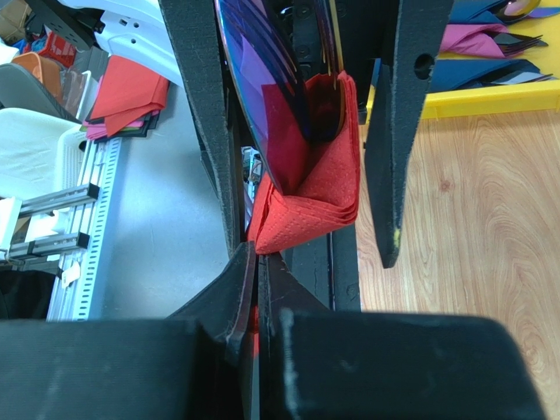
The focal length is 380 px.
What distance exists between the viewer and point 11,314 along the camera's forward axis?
2.761 ft

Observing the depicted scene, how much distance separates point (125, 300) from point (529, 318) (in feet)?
1.942

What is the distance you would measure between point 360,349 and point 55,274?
88.0 cm

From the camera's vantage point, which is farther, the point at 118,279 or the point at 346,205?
the point at 118,279

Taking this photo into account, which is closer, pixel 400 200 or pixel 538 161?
pixel 400 200

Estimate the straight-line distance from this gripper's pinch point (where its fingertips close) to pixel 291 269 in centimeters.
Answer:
38.5

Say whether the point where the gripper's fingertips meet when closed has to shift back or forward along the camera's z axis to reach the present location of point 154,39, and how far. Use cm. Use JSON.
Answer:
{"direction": "forward", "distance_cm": 26.9}

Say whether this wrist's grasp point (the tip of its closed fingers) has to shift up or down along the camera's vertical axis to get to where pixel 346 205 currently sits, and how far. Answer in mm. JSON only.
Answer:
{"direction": "up", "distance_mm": 18}

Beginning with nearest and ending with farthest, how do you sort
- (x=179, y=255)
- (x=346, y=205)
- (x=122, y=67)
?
(x=346, y=205) < (x=179, y=255) < (x=122, y=67)

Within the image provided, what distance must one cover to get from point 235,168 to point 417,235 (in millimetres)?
372

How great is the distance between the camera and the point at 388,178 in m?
0.160

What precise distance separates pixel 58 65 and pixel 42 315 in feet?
6.893

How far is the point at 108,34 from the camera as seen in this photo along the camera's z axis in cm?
40.6

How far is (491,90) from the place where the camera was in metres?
0.430

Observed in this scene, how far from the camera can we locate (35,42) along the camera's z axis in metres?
2.807

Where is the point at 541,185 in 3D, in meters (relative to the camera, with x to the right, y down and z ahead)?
(0.290, -0.028, 0.433)

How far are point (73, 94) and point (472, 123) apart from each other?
8.183 feet

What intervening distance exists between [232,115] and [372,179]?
7.2 centimetres

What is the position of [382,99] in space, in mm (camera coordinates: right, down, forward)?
(43, -46, 159)

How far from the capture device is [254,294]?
0.097 metres

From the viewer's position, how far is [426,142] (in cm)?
50.9

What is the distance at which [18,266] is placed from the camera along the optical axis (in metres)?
0.834

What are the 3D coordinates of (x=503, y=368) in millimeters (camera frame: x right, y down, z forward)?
(18, 13, 32)

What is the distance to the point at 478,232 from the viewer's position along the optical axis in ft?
1.460

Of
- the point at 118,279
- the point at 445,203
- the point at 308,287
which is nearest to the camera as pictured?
the point at 445,203

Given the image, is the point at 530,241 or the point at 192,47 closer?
the point at 192,47

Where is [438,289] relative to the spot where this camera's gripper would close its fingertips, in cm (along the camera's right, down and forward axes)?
(19.1, 7.5, 29.4)
